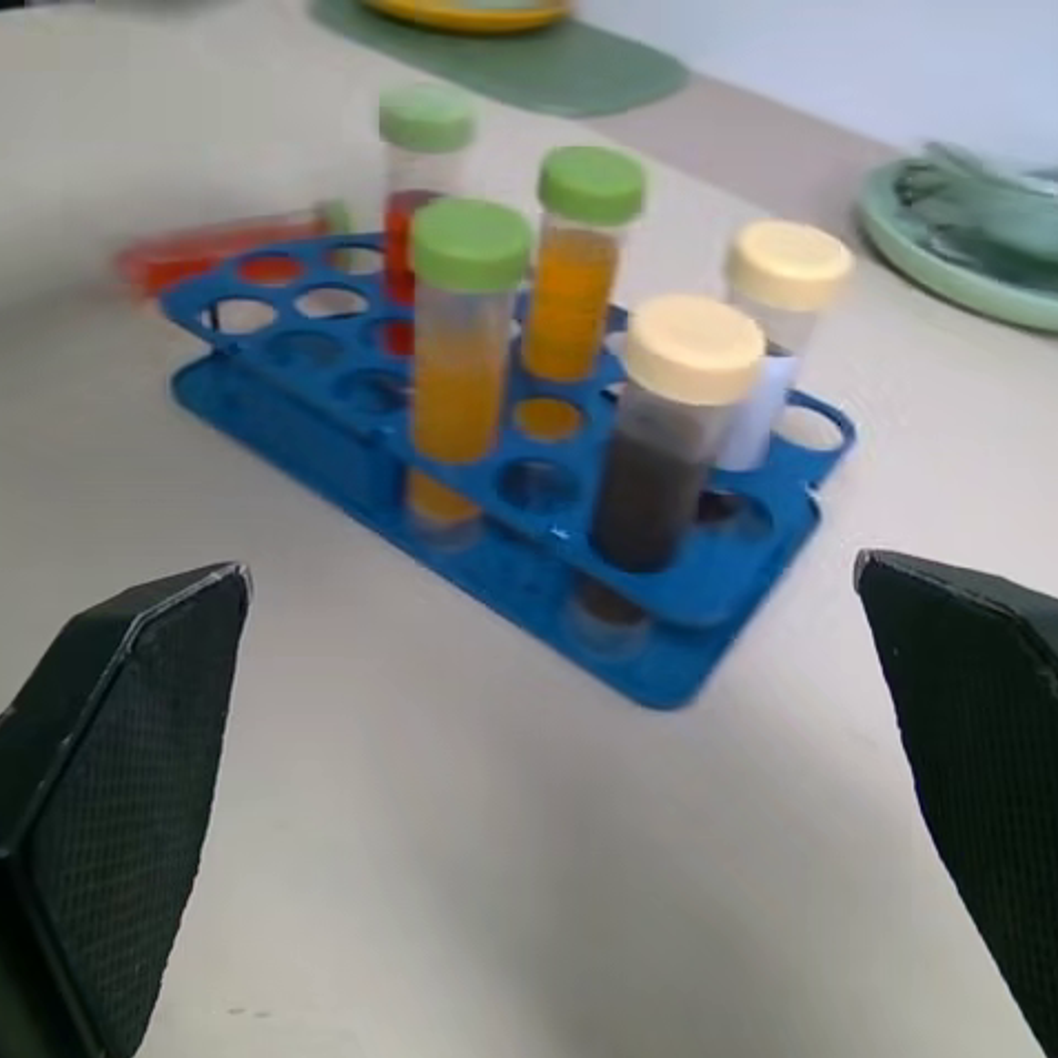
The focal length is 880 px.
* **the green cap located at x=469, y=242 measured width:** 1.3in
* **direct distance the green cap located at x=469, y=242–the blue rack located at x=304, y=389:** 3.6in
* **the blue rack vs the green cap located at x=469, y=242 farther:** the blue rack
